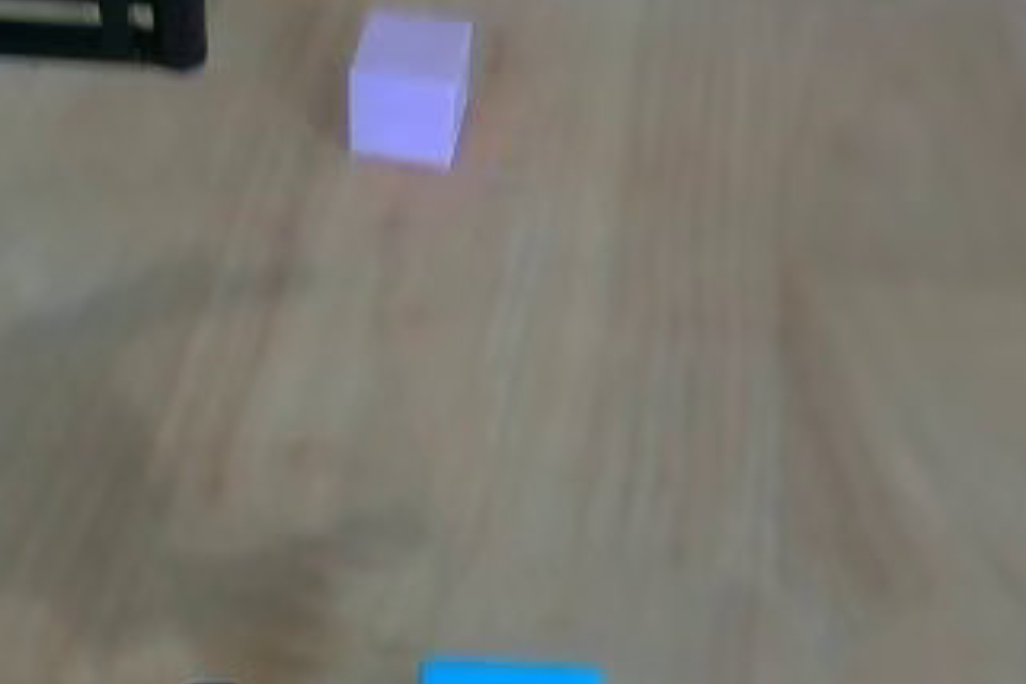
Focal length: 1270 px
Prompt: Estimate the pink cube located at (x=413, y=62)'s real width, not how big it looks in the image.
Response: Just about 3.1 cm.

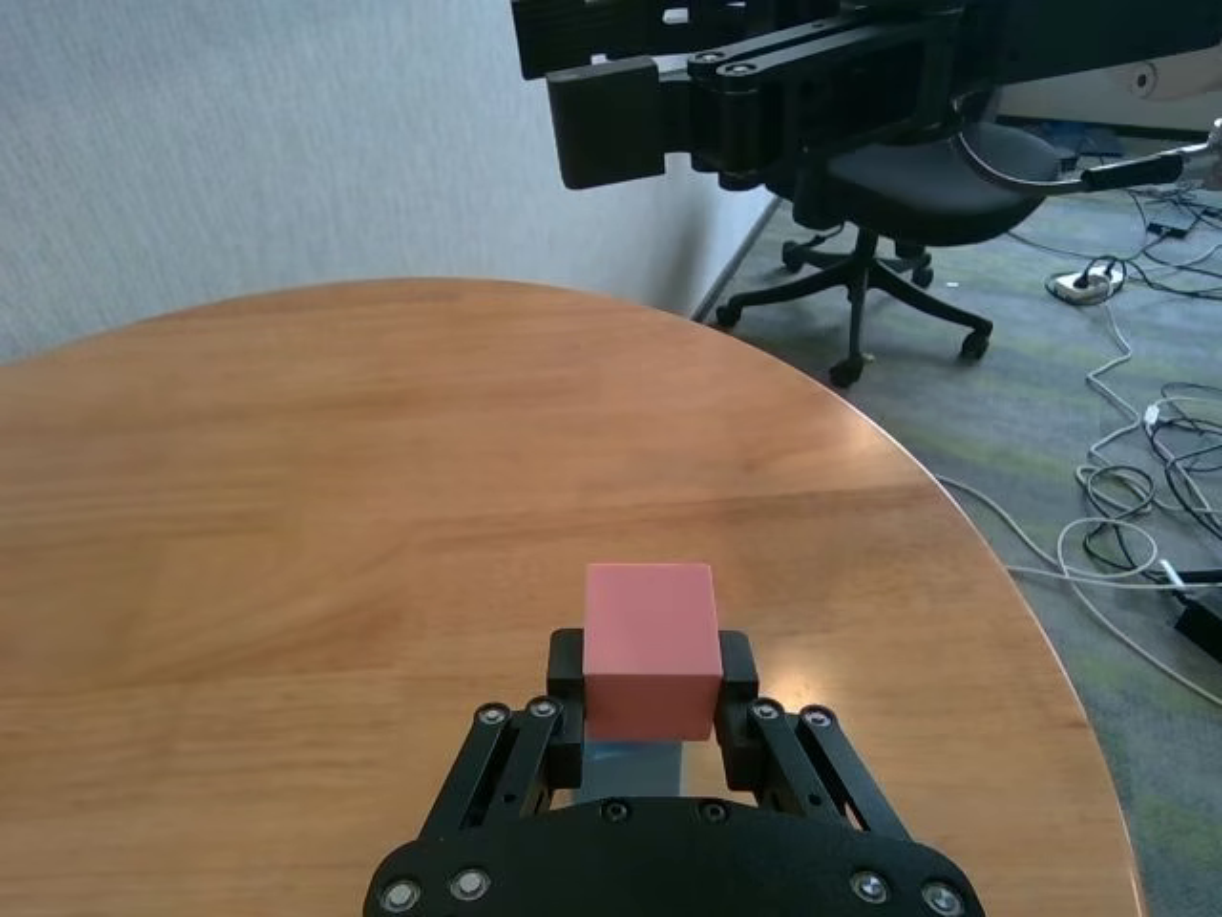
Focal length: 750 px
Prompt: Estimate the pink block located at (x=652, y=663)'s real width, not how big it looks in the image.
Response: Just about 2.8 cm.

